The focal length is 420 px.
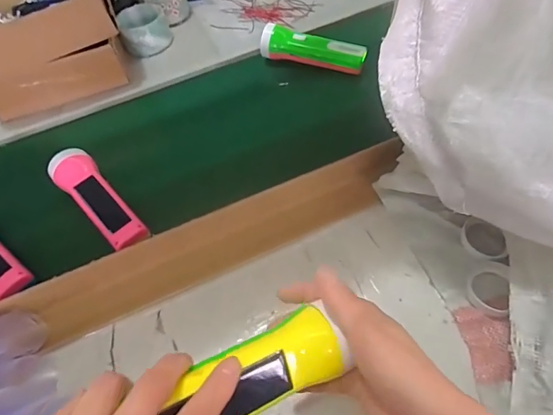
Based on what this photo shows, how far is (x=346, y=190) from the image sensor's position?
0.48 metres

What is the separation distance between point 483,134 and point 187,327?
13.10 inches

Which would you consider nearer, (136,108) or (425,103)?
(425,103)

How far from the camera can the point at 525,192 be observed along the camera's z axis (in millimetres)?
284

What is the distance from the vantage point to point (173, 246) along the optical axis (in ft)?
1.48

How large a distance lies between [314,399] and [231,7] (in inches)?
26.28

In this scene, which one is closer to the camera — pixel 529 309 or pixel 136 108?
pixel 529 309

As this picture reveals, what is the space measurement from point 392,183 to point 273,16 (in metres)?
0.42

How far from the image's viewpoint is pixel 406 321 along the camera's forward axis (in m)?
0.42

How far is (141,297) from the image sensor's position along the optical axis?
0.46 m

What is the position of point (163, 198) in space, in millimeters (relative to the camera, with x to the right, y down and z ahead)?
(-145, -12, 538)

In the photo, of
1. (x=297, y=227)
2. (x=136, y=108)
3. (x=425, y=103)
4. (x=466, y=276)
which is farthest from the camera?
(x=136, y=108)

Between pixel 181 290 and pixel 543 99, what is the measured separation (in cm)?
37.4

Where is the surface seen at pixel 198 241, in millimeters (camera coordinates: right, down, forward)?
(-84, 37, 456)

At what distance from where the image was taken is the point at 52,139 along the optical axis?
1.897 ft

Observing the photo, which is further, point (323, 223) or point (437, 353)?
point (323, 223)

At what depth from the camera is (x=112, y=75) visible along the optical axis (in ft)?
2.14

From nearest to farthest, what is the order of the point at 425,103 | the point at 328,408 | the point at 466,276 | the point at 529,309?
the point at 425,103 < the point at 529,309 < the point at 328,408 < the point at 466,276

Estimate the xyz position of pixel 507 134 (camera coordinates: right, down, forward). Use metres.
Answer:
(0.155, -0.049, 0.271)

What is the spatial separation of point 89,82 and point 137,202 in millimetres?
254

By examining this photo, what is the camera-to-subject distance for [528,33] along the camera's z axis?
0.25 metres

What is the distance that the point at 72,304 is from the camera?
442 millimetres

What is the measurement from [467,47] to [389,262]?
24.4 cm
